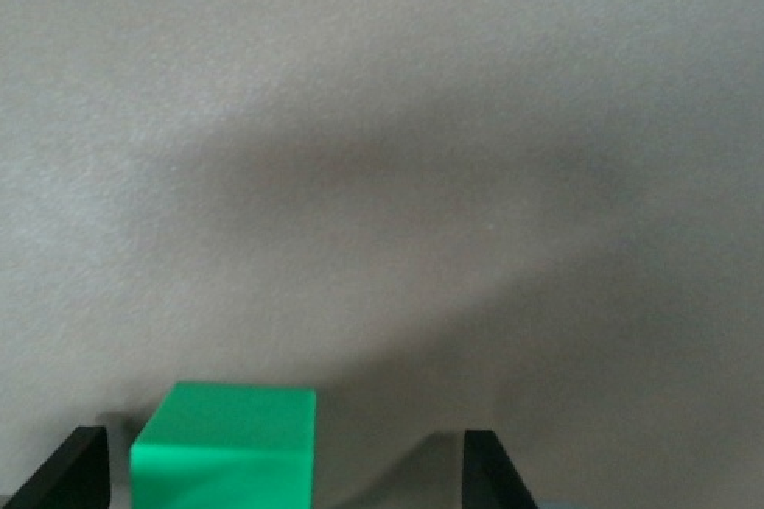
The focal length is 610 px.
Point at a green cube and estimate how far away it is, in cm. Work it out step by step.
Location: (226, 498)
Edges: (133, 494), (311, 494)
Apparent size = 311 - 133 = 178 px
Actual size ≈ 3.6 cm
Distance = focal length · actual size / apparent size = 610 · 3.6 / 178 = 12.3 cm
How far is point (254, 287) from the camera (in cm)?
14.5
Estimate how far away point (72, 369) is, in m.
0.148
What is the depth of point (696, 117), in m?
0.138
